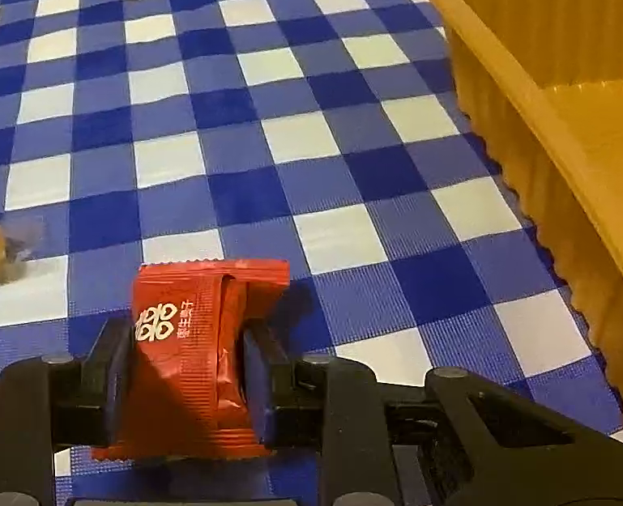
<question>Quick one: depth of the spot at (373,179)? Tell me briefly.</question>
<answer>Its depth is about 23.6 cm.</answer>
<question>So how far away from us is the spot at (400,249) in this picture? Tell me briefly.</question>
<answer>The depth is 21.3 cm.</answer>
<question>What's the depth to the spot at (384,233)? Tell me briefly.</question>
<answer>Maybe 21.8 cm.</answer>
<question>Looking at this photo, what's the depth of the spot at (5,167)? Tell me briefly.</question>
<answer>Its depth is about 23.4 cm.</answer>
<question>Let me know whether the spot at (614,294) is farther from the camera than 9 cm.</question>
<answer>Yes</answer>
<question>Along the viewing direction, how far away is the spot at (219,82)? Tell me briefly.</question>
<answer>I'd estimate 27.3 cm.</answer>
